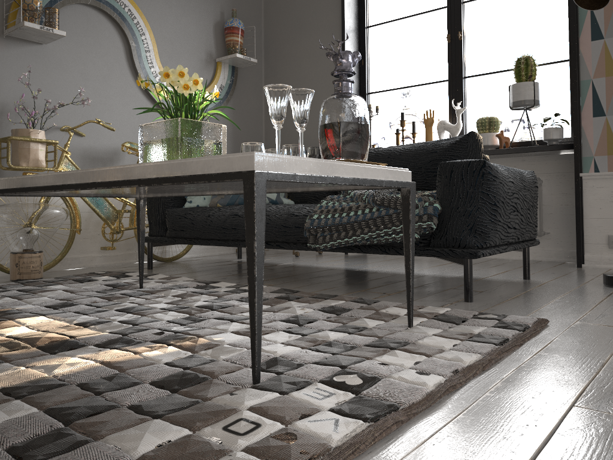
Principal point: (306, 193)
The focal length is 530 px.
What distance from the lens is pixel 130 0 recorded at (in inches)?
156

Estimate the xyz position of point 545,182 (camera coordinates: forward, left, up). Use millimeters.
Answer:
(3794, -1713, 82)

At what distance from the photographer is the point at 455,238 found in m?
2.18

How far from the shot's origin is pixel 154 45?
4.11m

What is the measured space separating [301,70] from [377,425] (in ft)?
13.9

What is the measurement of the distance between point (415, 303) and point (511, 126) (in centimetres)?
3456

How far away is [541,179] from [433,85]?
115 feet

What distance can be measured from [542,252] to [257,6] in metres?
3.37

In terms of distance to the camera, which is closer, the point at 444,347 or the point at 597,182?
the point at 444,347

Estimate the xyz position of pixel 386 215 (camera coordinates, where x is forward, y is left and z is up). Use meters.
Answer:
(2.29, -0.34, -0.09)

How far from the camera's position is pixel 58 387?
109 cm

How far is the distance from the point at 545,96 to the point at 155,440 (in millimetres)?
35769

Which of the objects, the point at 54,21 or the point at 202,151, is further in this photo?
the point at 54,21

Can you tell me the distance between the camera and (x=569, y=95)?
31.8 metres

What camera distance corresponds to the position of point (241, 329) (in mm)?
1643

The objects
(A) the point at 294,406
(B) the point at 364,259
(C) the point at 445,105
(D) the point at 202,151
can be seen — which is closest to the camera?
(A) the point at 294,406

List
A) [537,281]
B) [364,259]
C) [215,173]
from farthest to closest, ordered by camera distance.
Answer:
[364,259] → [537,281] → [215,173]

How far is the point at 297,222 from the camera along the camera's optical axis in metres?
2.65

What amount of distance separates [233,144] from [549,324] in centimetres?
351

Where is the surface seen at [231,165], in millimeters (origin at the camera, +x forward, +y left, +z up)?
(1154, 162, 61)

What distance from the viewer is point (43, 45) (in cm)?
348

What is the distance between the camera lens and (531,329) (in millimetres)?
1615

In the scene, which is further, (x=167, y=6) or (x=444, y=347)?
(x=167, y=6)
